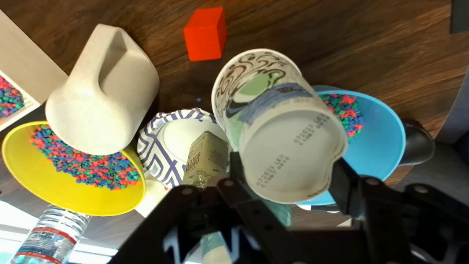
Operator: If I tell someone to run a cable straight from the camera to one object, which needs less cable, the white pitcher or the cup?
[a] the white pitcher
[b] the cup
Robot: b
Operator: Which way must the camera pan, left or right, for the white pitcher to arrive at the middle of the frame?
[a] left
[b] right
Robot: a
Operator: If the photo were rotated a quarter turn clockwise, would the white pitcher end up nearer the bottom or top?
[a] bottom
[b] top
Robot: b
